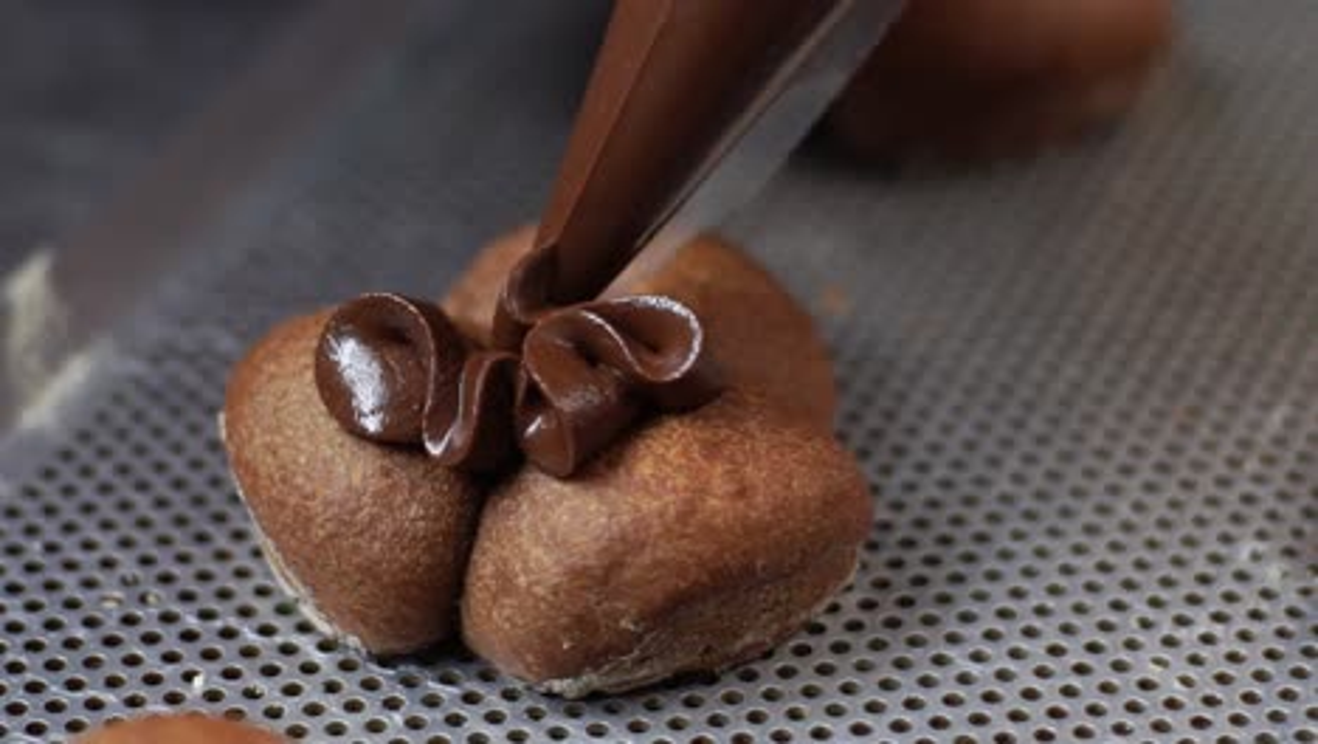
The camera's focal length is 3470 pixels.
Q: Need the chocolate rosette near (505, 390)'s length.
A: About 4.5 centimeters
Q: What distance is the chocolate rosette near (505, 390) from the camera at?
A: About 39.2 centimeters
